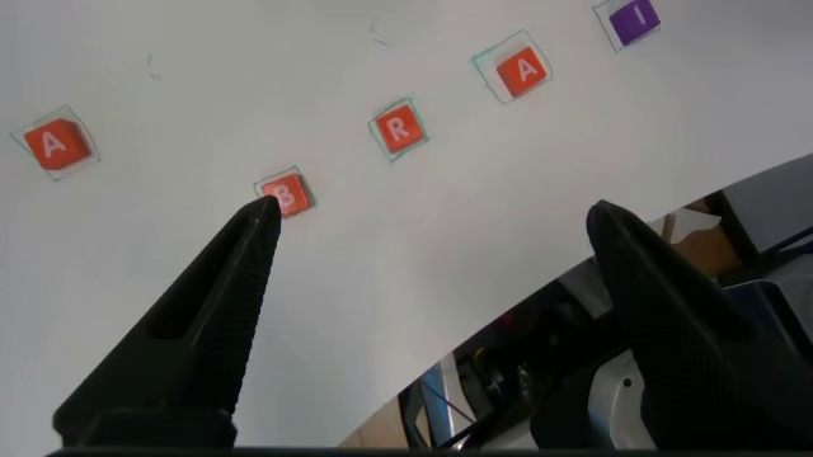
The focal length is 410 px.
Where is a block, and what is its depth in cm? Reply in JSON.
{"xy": [521, 70], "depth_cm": 34.6}
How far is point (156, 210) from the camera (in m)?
0.334
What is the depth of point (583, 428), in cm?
36.8
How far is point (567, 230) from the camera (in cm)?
37.0
